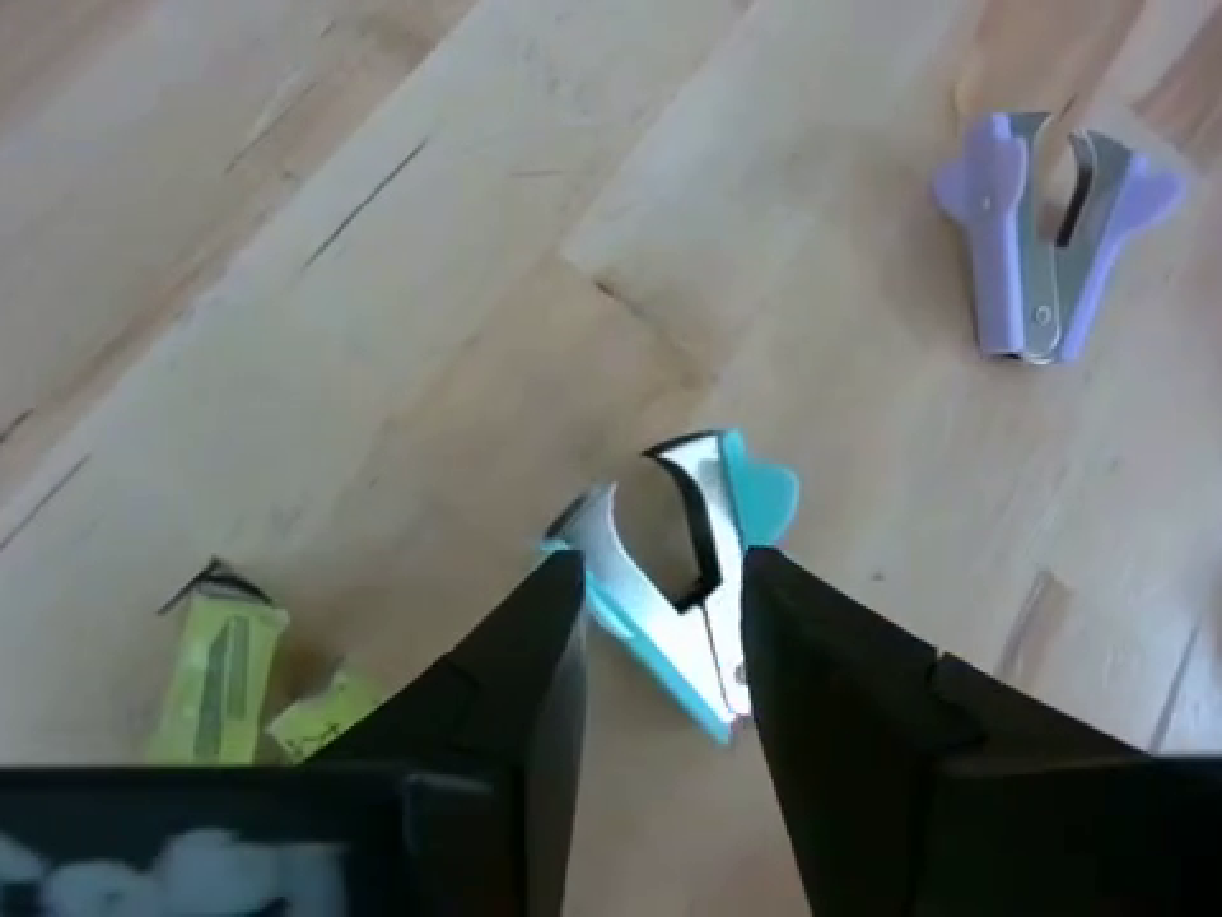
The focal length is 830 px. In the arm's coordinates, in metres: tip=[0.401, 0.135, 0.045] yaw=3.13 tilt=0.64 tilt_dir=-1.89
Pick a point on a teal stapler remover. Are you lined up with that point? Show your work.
Teal stapler remover: at (678, 607)
Spot straight below the gripper: (613, 615)
Offset right in the picture ≈ 0.014 m
Offset up in the picture ≈ 0.002 m
Picture right, in the arm's axes = (cos(yaw), sin(yaw)) = (cos(3.13), sin(3.13)) = (-1.000, 0.012)
Picture up, in the arm's axes = (-sin(yaw), cos(yaw)) = (-0.012, -1.000)
Move = offset right * picture right + offset up * picture up = 0.014 * (-1.000, 0.012) + 0.002 * (-0.012, -1.000) = (-0.014, -0.002) m
New position = tip + move = (0.401, 0.135) + (-0.014, -0.002) = (0.387, 0.133) m
Length of the move = sqrt((-0.014)^2 + (-0.002)^2) = 0.014 m
Lined up (within 0.02 m)? 0.014 < 0.02, so yes
